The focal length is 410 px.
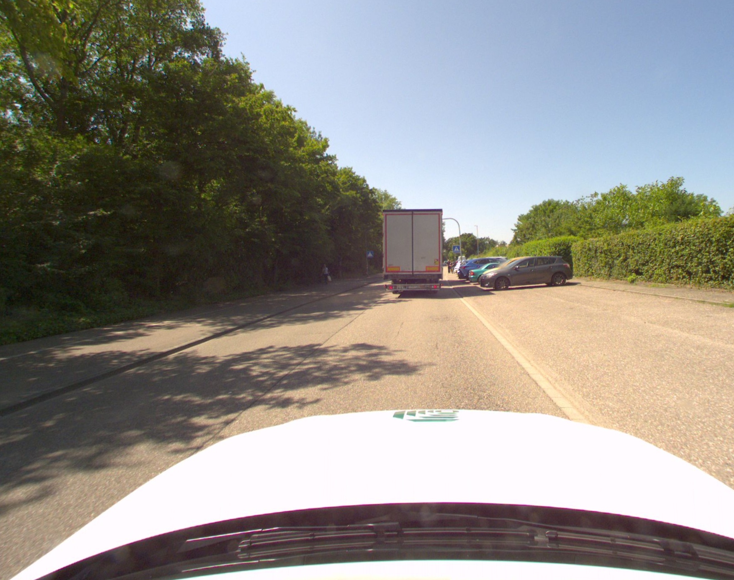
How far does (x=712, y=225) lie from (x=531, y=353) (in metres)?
9.09

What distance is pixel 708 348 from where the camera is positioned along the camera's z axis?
17.7ft

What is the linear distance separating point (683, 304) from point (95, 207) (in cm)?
1839

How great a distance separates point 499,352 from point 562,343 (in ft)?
3.84

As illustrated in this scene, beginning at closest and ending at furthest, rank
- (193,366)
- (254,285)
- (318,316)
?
1. (193,366)
2. (318,316)
3. (254,285)

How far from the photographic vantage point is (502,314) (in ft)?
35.4

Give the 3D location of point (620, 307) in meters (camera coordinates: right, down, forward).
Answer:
(6.77, 0.48, 10.03)

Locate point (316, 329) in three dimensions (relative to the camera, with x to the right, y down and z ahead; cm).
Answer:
(-118, 97, 1064)

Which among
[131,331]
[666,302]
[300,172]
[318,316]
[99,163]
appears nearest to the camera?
[666,302]

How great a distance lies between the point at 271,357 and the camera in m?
7.64

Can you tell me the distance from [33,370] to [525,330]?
347 inches

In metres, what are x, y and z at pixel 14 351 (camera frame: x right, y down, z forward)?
(-7.01, 1.17, 9.41)

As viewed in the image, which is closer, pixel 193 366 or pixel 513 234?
pixel 193 366

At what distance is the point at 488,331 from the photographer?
861cm

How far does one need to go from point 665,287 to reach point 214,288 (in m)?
20.0

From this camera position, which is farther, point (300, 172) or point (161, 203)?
point (300, 172)

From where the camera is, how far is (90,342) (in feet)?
33.7

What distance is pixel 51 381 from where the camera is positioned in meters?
6.96

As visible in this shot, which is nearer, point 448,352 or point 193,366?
point 448,352

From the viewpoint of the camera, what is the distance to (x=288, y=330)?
36.0 feet

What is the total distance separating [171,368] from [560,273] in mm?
16270

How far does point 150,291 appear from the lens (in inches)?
701

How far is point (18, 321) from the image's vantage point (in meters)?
11.4
